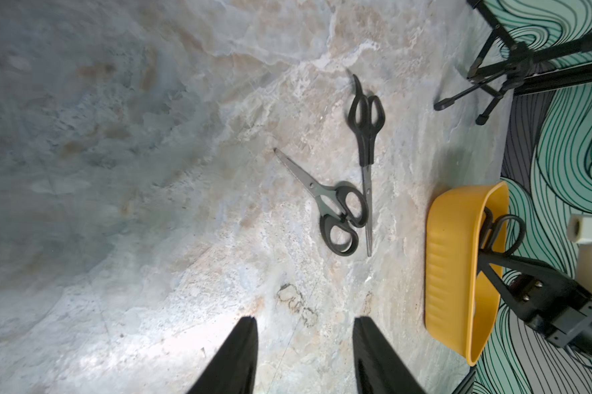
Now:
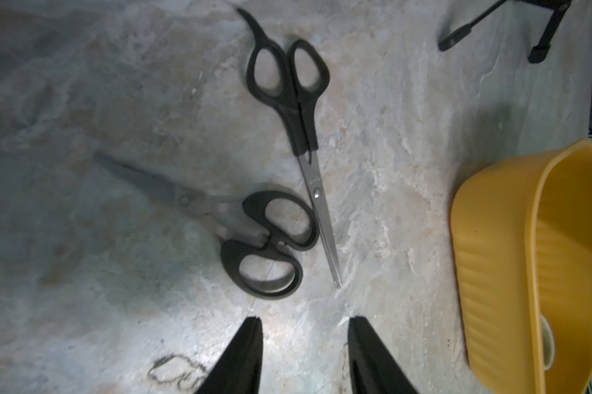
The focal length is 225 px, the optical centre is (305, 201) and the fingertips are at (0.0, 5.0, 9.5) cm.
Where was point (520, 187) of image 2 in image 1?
[471, 205]
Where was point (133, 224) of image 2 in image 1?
[285, 196]
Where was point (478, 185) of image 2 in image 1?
[446, 200]
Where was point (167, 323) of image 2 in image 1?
[290, 262]
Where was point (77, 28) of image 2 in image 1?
[279, 72]
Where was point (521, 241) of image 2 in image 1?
[470, 241]
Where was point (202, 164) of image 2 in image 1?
[319, 164]
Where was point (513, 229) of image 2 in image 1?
[466, 232]
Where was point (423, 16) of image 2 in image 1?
[428, 86]
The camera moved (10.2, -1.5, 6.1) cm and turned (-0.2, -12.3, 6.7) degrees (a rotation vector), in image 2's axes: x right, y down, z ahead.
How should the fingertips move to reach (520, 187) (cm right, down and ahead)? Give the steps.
Same point in image 1: (471, 205)
Lens distortion: small
With the camera's turn undone = (471, 205) rotated by (0.2, 12.3, -6.7) degrees = (560, 178)
Disparity in x = 560 - 520 = 40 px
Pixels from centre = 560 - 305 = 255 px
Depth = (focal length * move right - pixels from centre * move ahead) / disparity = (225 * 10.2 - 255 * 6.1) / 40 = (2295 - 1555.5) / 40 = 739.5 / 40 = 18.5 cm
Right of the camera = (x - centre x) * depth / focal length = (520 - 305) * 18.5 / 225 = 17.7 cm
Down from the camera = (y - centre y) * depth / focal length = (187 - 201) * 18.5 / 225 = -1.2 cm
From the fingertips = (right, down, depth) - fingertips = (17.7, -1.2, 18.5) - (0.0, 5.0, 9.5) = (17.7, -6.2, 9.0) cm
Would the fingertips close on that exact spot? no
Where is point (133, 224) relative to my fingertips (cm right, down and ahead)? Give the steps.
Same point in image 1: (285, 196)
Lens distortion: small
With the camera's turn undone = (285, 196) rotated by (0.2, 12.3, -6.7) degrees = (333, 195)
Disparity in x = 333 - 133 = 200 px
Pixels from centre = 333 - 305 = 28 px
Depth = (focal length * move right - pixels from centre * move ahead) / disparity = (225 * 10.2 - 28 * 6.1) / 200 = (2295 - 170.8) / 200 = 2124.2 / 200 = 10.6 cm
Right of the camera = (x - centre x) * depth / focal length = (133 - 305) * 10.6 / 225 = -8.1 cm
Down from the camera = (y - centre y) * depth / focal length = (224 - 201) * 10.6 / 225 = 1.1 cm
From the fingertips = (right, down, depth) - fingertips = (-8.1, 1.1, 10.6) - (0.0, 5.0, 9.5) = (-8.1, -3.9, 1.1) cm
Would the fingertips close on that exact spot? no
